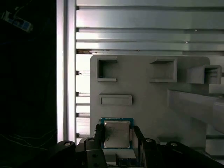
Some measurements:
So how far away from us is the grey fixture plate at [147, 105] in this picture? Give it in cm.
about 25.4cm
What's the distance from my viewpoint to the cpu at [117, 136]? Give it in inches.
about 6.2in
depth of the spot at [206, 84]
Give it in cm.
about 23.5cm
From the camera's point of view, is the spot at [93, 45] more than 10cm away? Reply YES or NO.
YES
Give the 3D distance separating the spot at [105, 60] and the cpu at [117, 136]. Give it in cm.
about 12.1cm
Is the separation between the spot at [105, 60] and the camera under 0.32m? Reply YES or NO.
YES
